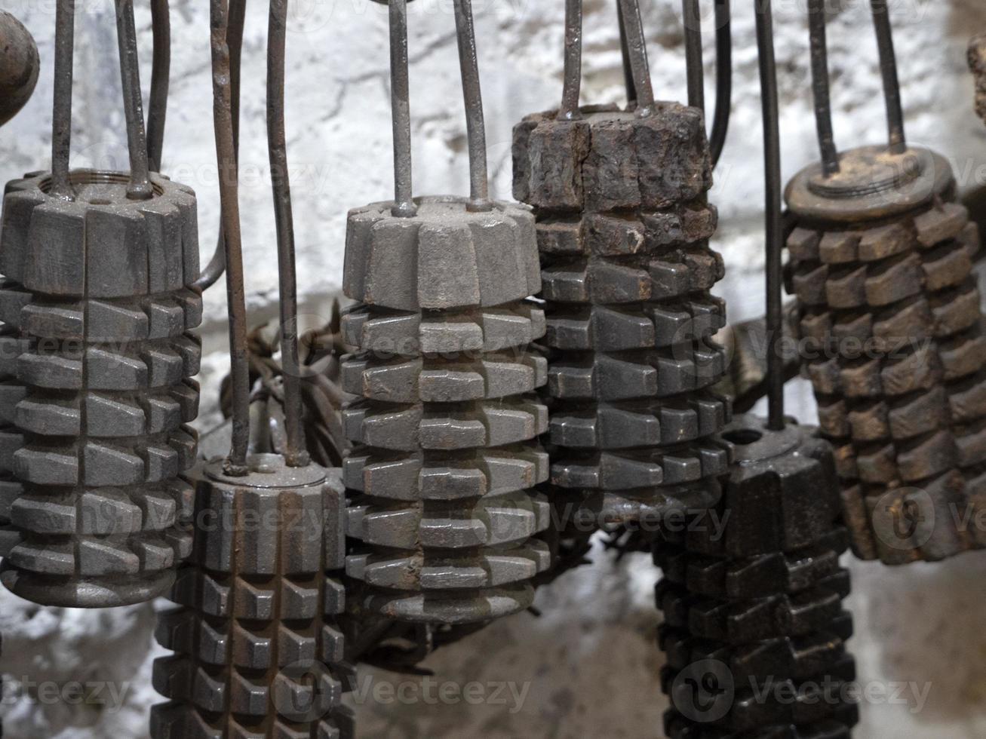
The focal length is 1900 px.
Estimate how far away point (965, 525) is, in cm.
49.8
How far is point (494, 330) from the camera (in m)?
0.41
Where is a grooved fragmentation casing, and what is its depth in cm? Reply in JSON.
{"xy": [443, 410], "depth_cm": 41.9}
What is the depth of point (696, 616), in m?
0.49
